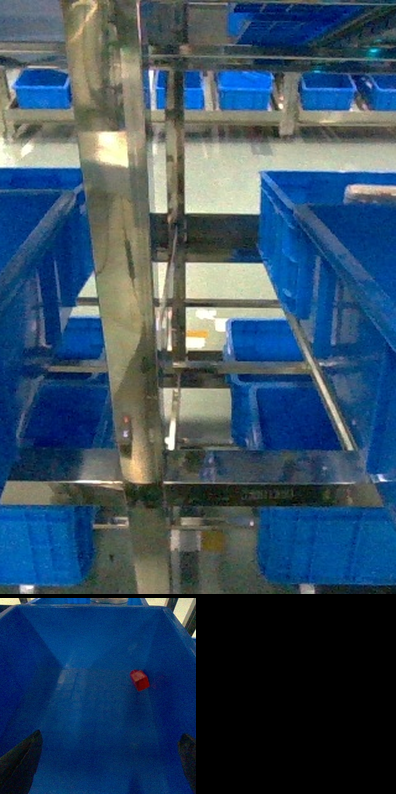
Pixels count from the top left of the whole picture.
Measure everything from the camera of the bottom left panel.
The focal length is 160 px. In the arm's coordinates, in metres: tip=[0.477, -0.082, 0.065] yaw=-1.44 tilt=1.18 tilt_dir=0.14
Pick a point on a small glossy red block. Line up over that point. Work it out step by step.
Small glossy red block: pixel (139, 679)
Where the gripper would land: (102, 788)
Error right in the picture ≈ 0.094 m
Error up in the picture ≈ 0.240 m
Picture right, in the arm's axes = (cos(yaw), sin(yaw)) = (cos(-1.44), sin(-1.44)) = (0.130, -0.991)
Picture up, in the arm's axes = (-sin(yaw), cos(yaw)) = (0.991, 0.130)
Move = error right · picture right + error up · picture up = 0.094 · (0.130, -0.991) + 0.240 · (0.991, 0.130) = (0.250, -0.062) m
Target = tip + move = (0.477, -0.082) + (0.250, -0.062) = (0.727, -0.144) m
Distance to move = √(0.250² + (-0.062)²) = 0.258 m
Lined up before the move (within 0.02 m)? 0.258 ≥ 0.02, so no
